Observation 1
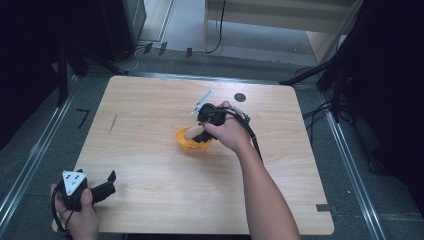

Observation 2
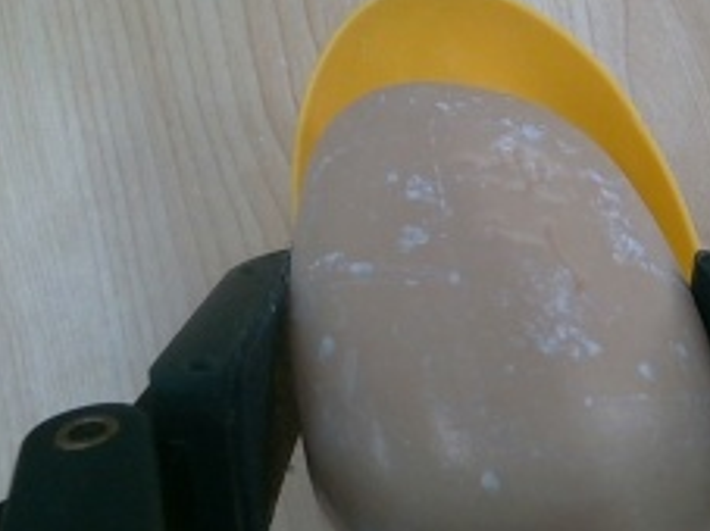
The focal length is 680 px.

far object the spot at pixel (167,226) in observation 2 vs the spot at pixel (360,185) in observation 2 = The spot at pixel (167,226) in observation 2
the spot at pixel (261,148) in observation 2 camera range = 20 centimeters
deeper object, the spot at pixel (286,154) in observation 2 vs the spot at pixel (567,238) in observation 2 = The spot at pixel (286,154) in observation 2
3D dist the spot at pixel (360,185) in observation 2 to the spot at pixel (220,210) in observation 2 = 12 centimeters
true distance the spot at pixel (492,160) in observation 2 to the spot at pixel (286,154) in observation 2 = 12 centimeters
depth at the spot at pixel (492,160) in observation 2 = 9 centimeters
